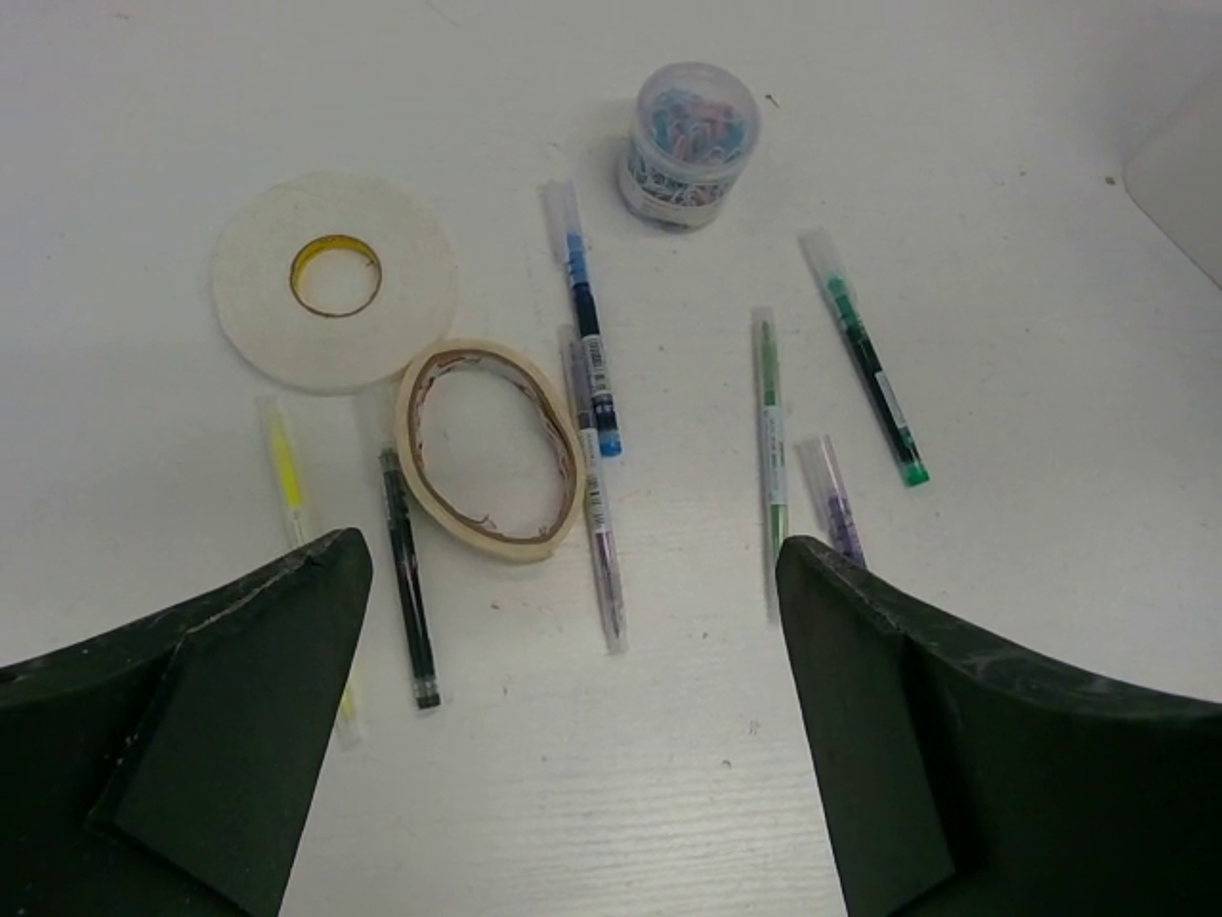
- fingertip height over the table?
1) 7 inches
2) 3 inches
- 1
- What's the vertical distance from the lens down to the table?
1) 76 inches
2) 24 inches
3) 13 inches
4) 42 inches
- 3
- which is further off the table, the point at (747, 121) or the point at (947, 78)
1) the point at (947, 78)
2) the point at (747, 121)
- 2
